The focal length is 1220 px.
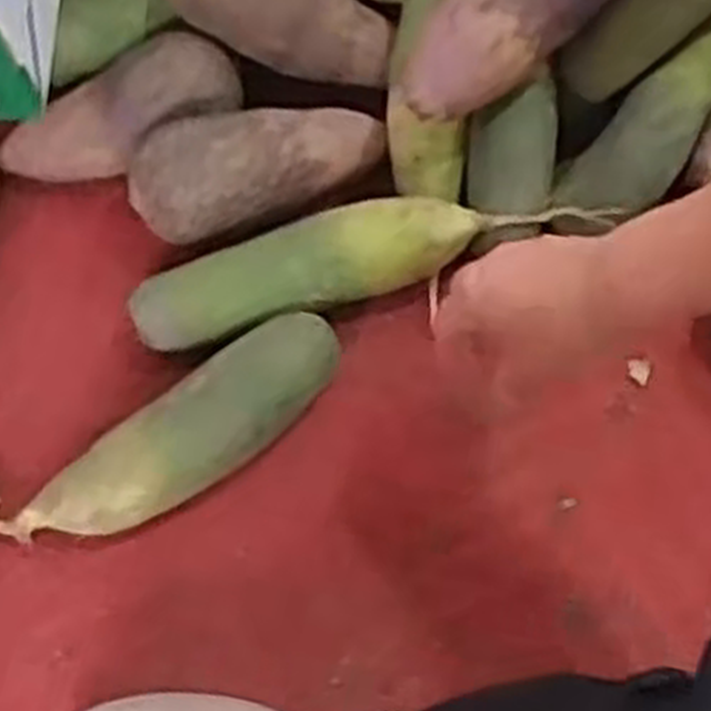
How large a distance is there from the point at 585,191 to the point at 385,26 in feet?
0.617

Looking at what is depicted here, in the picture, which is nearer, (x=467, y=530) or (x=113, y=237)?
(x=467, y=530)

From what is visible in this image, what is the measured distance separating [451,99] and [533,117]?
6.2 centimetres

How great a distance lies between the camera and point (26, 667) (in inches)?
26.57

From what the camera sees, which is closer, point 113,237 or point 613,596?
point 613,596

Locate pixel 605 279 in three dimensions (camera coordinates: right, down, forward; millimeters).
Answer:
(103, -31, 497)

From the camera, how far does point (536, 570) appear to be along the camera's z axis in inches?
27.18

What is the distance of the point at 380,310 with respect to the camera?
30.24 inches

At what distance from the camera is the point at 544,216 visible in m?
0.742

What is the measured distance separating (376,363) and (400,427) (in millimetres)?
44

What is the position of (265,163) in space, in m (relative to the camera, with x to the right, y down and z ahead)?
(-0.053, -0.116, 0.747)

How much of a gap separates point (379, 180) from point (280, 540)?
234 millimetres

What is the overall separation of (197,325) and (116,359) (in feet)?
0.234

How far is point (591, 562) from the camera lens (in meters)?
0.691

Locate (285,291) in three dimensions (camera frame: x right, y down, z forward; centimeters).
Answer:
(-4.0, -3.8, 72.7)

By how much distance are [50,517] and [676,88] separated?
0.456 m

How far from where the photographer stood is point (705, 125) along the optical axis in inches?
30.51

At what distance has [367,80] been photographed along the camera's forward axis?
82.3 centimetres

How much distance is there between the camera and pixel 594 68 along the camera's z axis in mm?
757

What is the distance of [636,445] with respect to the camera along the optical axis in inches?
28.27
